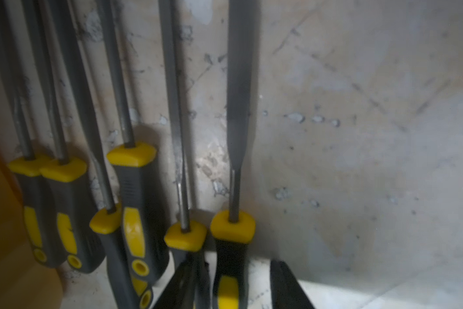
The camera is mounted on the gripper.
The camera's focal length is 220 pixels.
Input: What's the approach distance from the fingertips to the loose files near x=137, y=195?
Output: 0.7 cm
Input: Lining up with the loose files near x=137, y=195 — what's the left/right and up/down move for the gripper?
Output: left by 3.9 cm; up by 3.5 cm
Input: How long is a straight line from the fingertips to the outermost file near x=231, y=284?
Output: 0.7 cm
